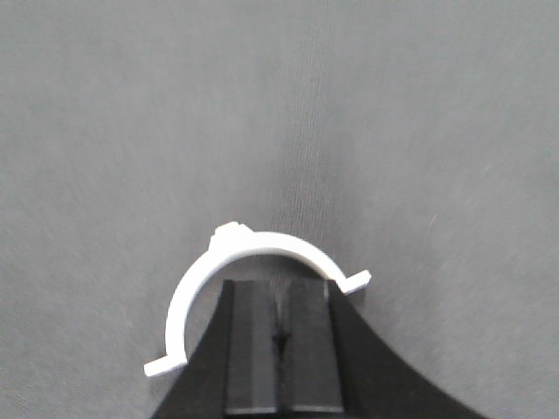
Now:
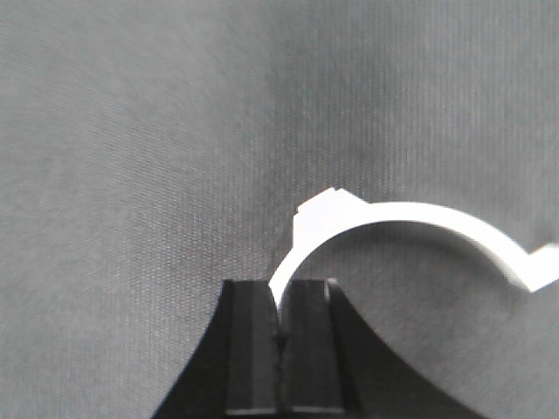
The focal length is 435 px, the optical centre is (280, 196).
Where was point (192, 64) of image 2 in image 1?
[173, 155]
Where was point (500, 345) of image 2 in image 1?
hidden
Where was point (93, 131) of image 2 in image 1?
[103, 182]
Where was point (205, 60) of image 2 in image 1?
[181, 155]
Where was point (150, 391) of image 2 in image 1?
[90, 353]
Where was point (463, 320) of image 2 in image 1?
hidden
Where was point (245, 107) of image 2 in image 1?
[198, 183]
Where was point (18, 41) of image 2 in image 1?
[73, 128]
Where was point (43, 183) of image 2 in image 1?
[61, 208]
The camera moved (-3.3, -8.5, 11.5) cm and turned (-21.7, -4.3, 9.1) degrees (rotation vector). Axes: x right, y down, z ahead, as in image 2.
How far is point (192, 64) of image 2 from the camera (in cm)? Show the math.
Match in image 1: (173, 155)
Lens distortion: small
With the camera's turn undone = (173, 155) rotated by (21.7, 4.3, -9.1) degrees = (178, -6)
Disparity in y = -6 - 64 = -70 px
Pixels from centre = -6 - 196 = -202 px
Depth = (focal length * move down - pixels from centre * move ahead) / disparity = (435 * (-8.5) - (-202) * 11.5) / (-70) = (-3697.5 - (-2323)) / (-70) = -1374.5 / (-70) = 19.6 cm
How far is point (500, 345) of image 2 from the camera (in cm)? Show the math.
Match in image 1: hidden, so can't triangulate
Depth by eye: about 18.4 cm
